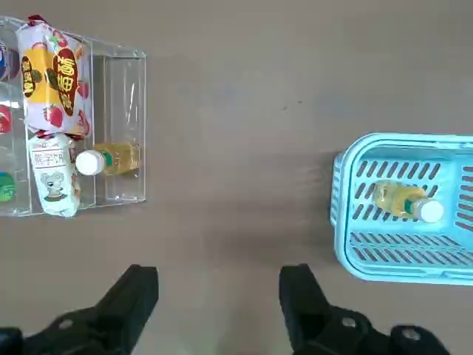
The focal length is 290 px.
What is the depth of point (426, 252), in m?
0.521
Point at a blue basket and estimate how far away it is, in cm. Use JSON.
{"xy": [399, 255], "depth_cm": 50.7}
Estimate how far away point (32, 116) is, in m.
0.444
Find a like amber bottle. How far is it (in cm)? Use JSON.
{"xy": [111, 158], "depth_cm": 51.0}
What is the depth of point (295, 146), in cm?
60.9
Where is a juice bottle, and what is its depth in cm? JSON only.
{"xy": [406, 202], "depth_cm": 49.7}
